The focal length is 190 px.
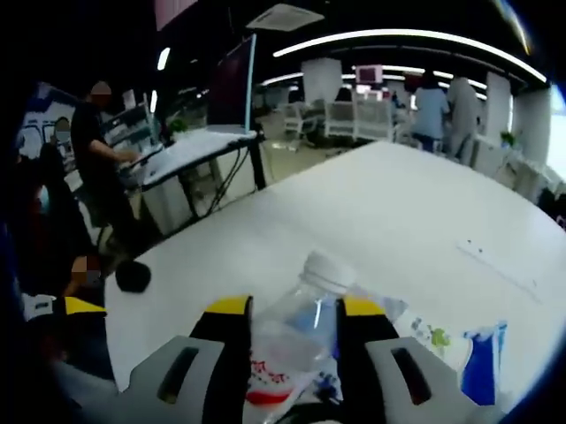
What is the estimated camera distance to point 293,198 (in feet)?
1.410

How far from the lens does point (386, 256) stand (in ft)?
0.858

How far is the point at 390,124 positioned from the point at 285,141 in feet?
7.825

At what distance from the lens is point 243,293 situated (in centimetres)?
23.7

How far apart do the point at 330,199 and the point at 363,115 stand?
219.9 cm

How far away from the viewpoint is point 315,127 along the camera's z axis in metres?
3.128

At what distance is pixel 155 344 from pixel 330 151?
10.814 ft

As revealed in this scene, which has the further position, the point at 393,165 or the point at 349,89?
the point at 349,89

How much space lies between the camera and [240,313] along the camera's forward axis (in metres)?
0.082

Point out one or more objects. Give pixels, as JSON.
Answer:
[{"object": "bottle", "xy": [292, 340]}]

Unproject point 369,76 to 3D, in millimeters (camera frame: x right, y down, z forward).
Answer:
(1310, -2381, 2345)

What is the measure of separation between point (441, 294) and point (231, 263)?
0.325 m

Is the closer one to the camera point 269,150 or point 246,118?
point 246,118

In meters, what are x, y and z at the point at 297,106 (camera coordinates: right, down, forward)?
(0.104, -2.110, 3.178)

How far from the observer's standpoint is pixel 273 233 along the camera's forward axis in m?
0.334

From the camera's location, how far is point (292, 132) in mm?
3649

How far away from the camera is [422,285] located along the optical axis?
0.676ft

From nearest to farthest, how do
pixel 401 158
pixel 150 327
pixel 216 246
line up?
pixel 150 327 → pixel 216 246 → pixel 401 158
